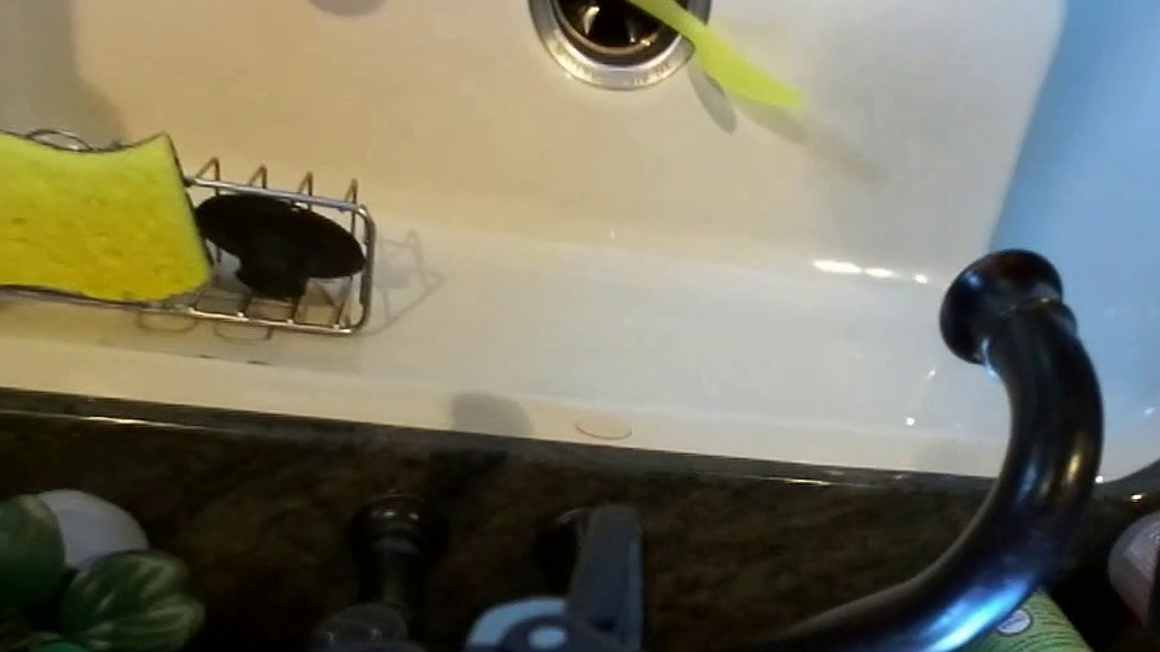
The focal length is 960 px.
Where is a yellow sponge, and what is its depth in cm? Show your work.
Position in the image: (12, 211)
Opposite edges: (41, 286), (42, 142)
Size in the image = √((42 − 41)² + (286 − 142)²) = 144 px
Physical size ≈ 6.6 cm
Depth = focal length × physical size ÷ size in the image = 960 × 6.6 ÷ 144 = 44.0 cm
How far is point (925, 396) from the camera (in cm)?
61.9
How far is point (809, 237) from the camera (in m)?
0.688
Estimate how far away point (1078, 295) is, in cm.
65.7
